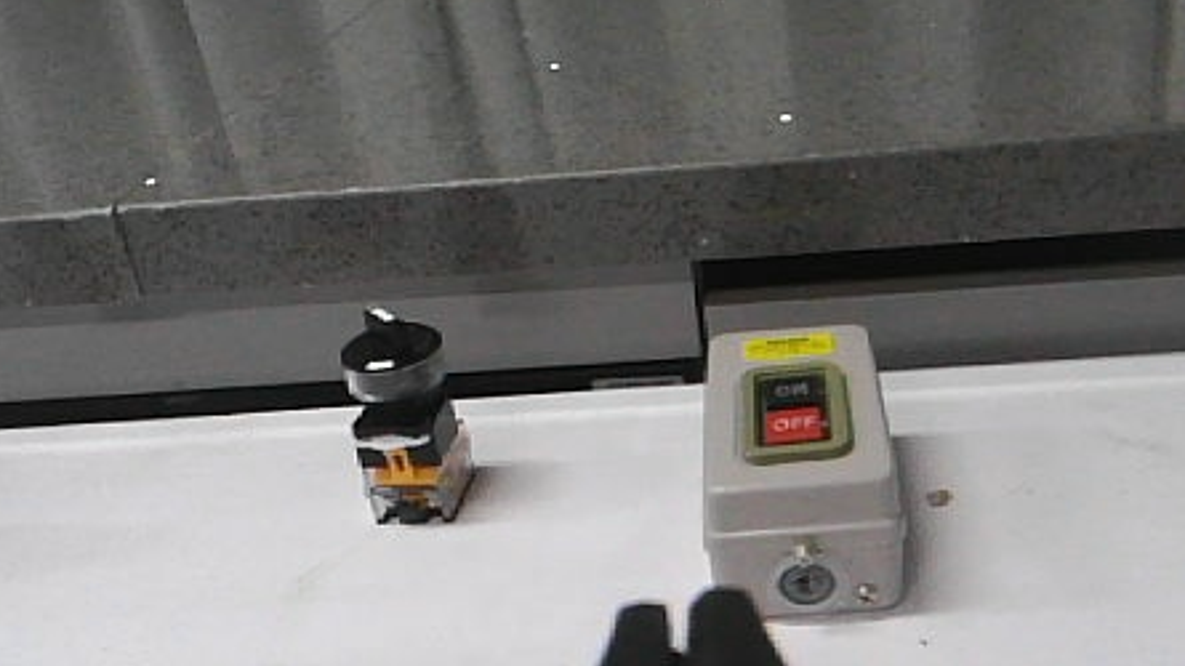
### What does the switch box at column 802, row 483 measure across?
5.4 cm

